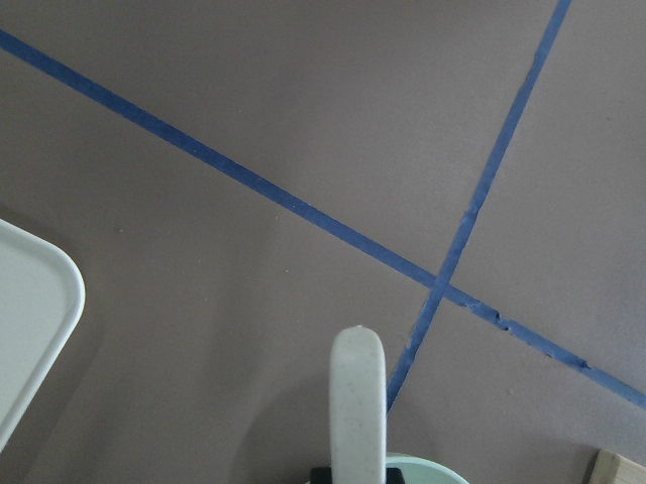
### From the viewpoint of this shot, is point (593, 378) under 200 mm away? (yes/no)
No

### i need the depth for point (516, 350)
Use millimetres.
333 mm

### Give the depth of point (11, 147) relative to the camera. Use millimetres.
271 mm

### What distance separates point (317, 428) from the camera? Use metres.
0.296 m

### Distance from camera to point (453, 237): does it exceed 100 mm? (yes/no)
Yes

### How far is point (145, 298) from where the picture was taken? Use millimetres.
280 mm

